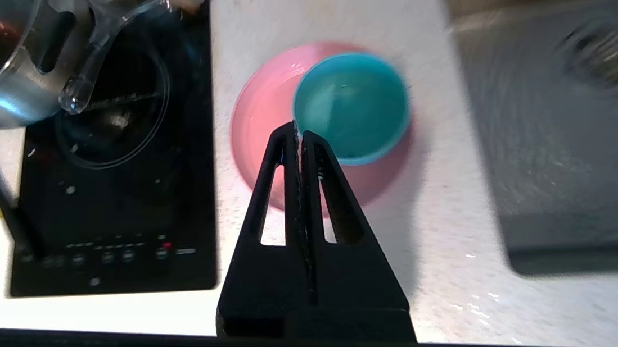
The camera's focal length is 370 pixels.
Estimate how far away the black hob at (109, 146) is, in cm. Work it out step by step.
True span ≈ 32.0 cm
Edges: (107, 57), (113, 292)
Span in pixels = √((113 − 107)² + (292 − 57)²) = 235 px
Depth = focal length × true span ÷ span in pixels = 370 × 32.0 ÷ 235 = 50.4 cm
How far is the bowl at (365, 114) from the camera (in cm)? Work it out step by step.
True span ≈ 11.6 cm
Edges: (308, 71), (398, 140)
Span in pixels = √((398 − 308)² + (140 − 71)²) = 113 px
Depth = focal length × true span ÷ span in pixels = 370 × 11.6 ÷ 113 = 38.0 cm
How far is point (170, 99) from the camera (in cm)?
48.0
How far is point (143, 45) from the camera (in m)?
0.517
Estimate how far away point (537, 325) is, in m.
0.317
